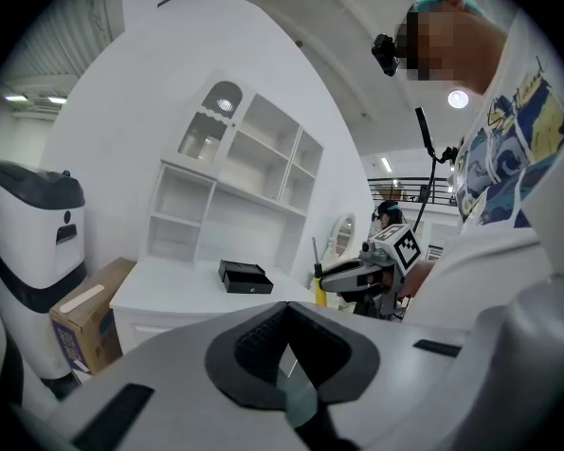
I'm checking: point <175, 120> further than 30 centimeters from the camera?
Yes
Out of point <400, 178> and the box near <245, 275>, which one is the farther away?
point <400, 178>
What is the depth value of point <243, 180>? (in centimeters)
101
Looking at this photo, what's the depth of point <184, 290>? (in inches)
19
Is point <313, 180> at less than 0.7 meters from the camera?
No
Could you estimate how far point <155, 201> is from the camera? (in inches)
23
